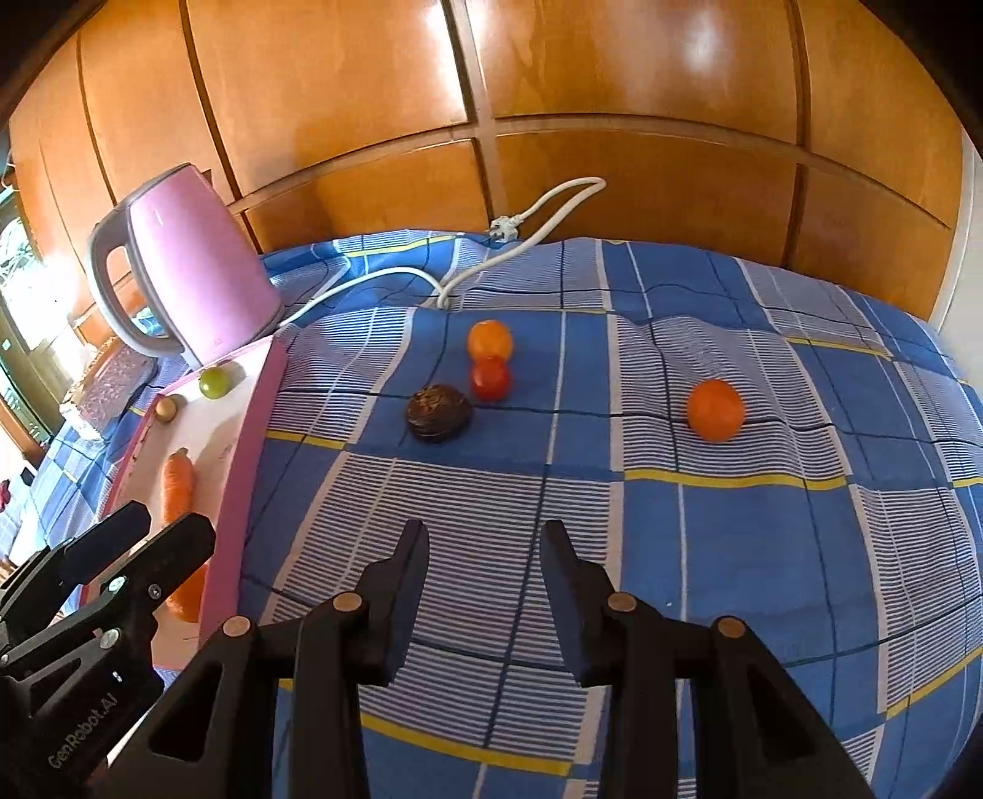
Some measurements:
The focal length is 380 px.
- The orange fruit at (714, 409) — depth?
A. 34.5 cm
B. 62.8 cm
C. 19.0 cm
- C.
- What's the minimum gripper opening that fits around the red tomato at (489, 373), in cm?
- 2.6 cm.
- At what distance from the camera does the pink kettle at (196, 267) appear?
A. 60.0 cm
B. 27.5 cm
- B.
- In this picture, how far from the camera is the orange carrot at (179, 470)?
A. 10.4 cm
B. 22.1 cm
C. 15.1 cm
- B.
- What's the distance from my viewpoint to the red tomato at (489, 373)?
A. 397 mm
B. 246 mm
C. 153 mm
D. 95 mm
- B.
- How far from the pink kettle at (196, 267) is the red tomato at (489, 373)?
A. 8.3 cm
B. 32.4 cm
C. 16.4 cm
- B.
